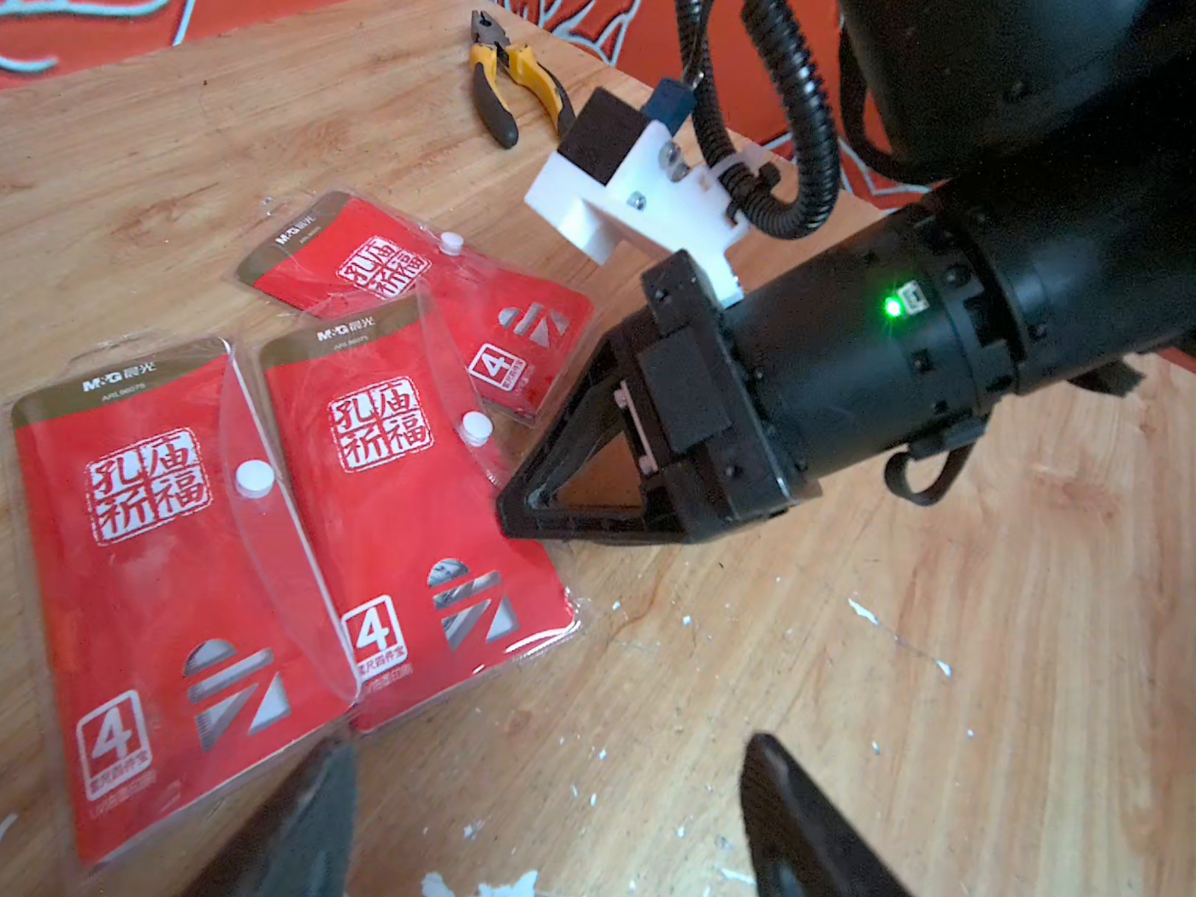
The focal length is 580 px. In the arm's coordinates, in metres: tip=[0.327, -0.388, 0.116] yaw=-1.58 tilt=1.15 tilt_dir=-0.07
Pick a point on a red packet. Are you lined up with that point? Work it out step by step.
Red packet: at (447, 598)
Going straight down, the gripper lands at: (500, 836)
Offset right in the image ~ -0.022 m
Offset up in the image ~ 0.062 m
Image right, in the arm's axes = (cos(yaw), sin(yaw)) = (cos(-1.58), sin(-1.58)) = (-0.009, -1.000)
Image up, in the arm's axes = (-sin(yaw), cos(yaw)) = (1.000, -0.009)
Move = offset right * image right + offset up * image up = -0.022 * (-0.009, -1.000) + 0.062 * (1.000, -0.009) = (0.062, 0.021) m
New position = tip + move = (0.327, -0.388) + (0.062, 0.021) = (0.389, -0.367) m
Distance to move = sqrt(0.062**2 + 0.021**2) = 0.065 m
Lined up (within 0.02 m)? 0.065 >= 0.02, so no
